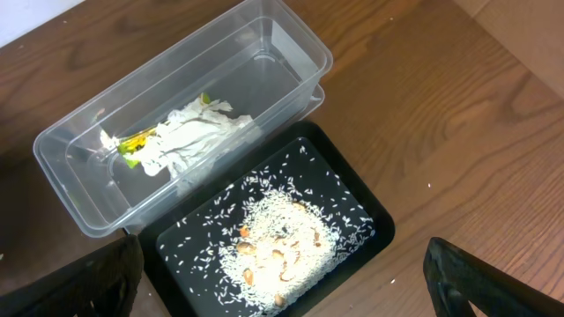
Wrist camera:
Operator check: the black tray at pixel (304, 132) left or right of TCP? Tell me briefly.
Looks like right.
If the hand keeps moving straight where it points, how far until the fingertips are level with the black tray at pixel (304, 132)? (in mm) Tell me briefly.
Still 313 mm.
